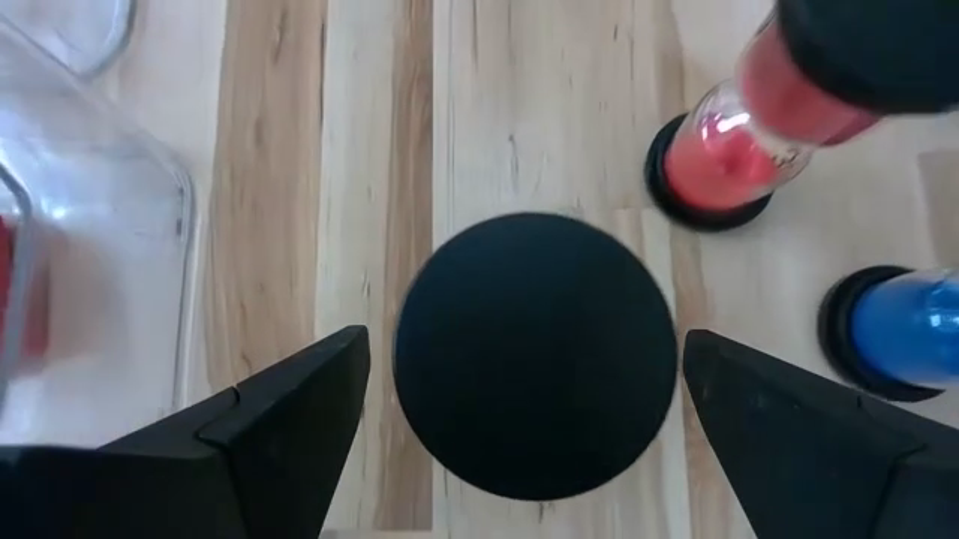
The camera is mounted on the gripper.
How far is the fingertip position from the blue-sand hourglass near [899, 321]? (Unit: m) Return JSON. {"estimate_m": 0.123}
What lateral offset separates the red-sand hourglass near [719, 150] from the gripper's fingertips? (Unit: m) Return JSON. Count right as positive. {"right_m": 0.059}
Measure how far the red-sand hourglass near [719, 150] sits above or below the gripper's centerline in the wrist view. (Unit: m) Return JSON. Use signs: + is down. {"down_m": -0.041}
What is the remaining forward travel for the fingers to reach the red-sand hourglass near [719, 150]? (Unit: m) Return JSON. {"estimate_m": 0.049}
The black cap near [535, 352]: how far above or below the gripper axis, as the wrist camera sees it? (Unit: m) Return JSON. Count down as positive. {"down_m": -0.017}
